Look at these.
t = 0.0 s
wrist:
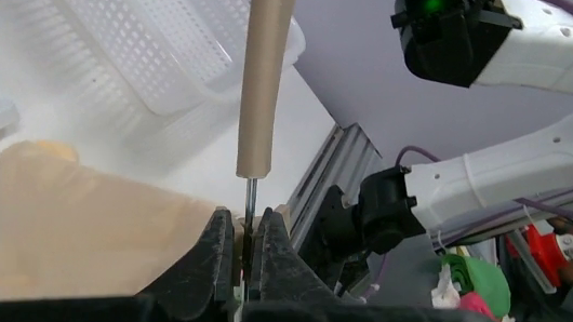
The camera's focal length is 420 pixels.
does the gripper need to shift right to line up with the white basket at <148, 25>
No.

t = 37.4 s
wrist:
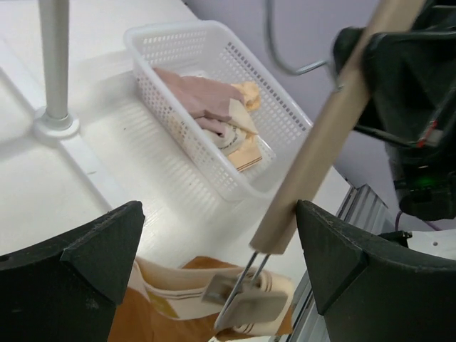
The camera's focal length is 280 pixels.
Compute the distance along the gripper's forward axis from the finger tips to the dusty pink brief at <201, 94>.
About 38.6 cm, forward only.

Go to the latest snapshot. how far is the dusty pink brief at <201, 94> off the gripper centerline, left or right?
4.8 cm to the left or so.

